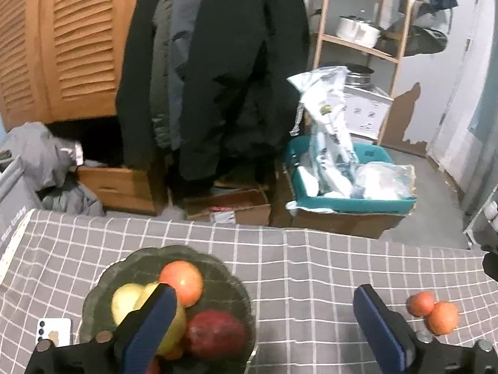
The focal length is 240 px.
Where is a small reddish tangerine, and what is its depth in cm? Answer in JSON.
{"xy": [182, 275], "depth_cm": 30.3}
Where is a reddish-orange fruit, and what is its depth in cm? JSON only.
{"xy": [422, 302], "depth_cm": 33.1}
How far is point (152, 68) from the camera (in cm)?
43.6
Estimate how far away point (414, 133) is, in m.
1.568
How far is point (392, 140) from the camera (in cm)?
163.5
